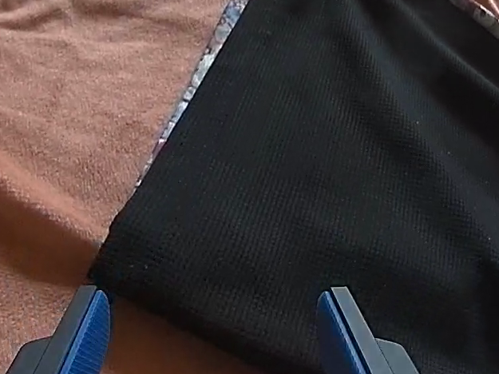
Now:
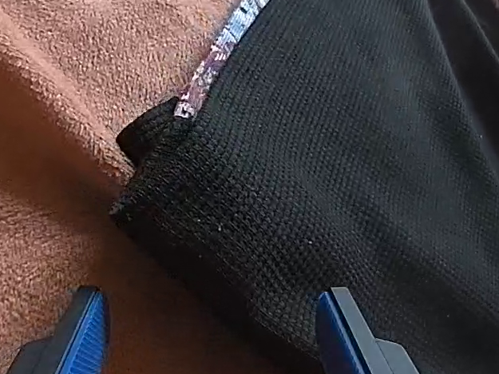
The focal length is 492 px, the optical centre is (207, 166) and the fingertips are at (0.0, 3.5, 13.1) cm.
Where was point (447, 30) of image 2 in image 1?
[390, 34]
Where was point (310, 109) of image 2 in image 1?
[241, 158]
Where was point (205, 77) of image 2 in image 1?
[150, 162]
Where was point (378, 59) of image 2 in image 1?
[307, 93]
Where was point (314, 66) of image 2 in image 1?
[244, 120]
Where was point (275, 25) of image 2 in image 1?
[208, 99]
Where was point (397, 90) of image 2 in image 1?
[325, 114]
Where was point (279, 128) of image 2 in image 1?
[211, 182]
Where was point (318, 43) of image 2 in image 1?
[250, 99]
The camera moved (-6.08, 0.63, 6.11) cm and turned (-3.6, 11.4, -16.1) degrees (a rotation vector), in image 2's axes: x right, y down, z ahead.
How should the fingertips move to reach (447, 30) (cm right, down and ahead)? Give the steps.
Match in image 1: (390, 34)
Lens distortion: too large to triangulate
Depth ≈ 25.2 cm
Right of the camera ≈ 13.9 cm
Down from the camera ≈ -7.9 cm
Offset = (right, down, depth) - fingertips = (13.9, -7.9, 25.2) - (0.0, 3.5, 13.1) = (13.9, -11.4, 12.1) cm
Between the fingers? no
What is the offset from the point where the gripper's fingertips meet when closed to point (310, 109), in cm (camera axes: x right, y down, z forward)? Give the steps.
Match in image 1: (241, 158)
Lens distortion: small
Corrected for the turn = (241, 158) rotated by (3.6, -11.4, 16.1) degrees = (149, 123)
Shift in x = 149 - 310 = -161 px
Pixels from centre = 149 - 207 = -58 px
Depth = (focal length · move right - pixels from centre · move ahead) / shift = (492 · (-6.08) - (-58) · 6.11) / (-161) = (-2991.36 - (-354.38)) / (-161) = -2636.98 / (-161) = 16.4 cm
Right of the camera = (x - centre x) · depth / focal length = (310 - 207) · 16.4 / 492 = 3.4 cm
Down from the camera = (y - centre y) · depth / focal length = (109 - 166) · 16.4 / 492 = -1.9 cm
Offset = (right, down, depth) - fingertips = (3.4, -1.9, 16.4) - (0.0, 3.5, 13.1) = (3.4, -5.4, 3.3) cm
Between the fingers? no
